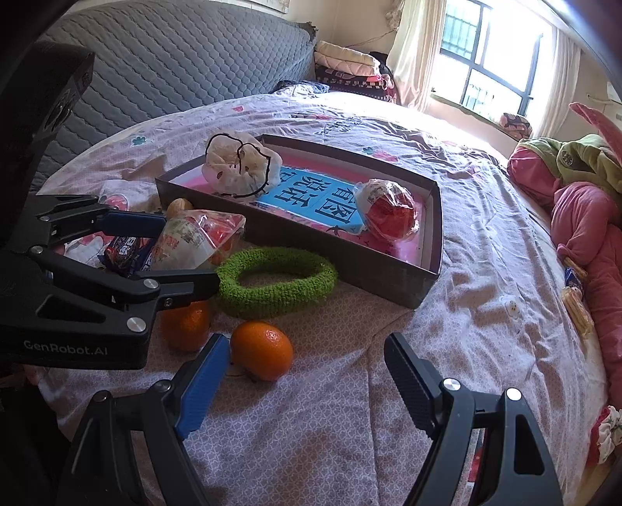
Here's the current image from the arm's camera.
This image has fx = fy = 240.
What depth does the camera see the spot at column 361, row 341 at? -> 150 millimetres
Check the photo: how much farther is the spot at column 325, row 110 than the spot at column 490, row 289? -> 444 millimetres
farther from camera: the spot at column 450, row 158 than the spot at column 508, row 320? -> Yes
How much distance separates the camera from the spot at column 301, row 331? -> 154 millimetres
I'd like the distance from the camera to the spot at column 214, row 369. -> 93 millimetres
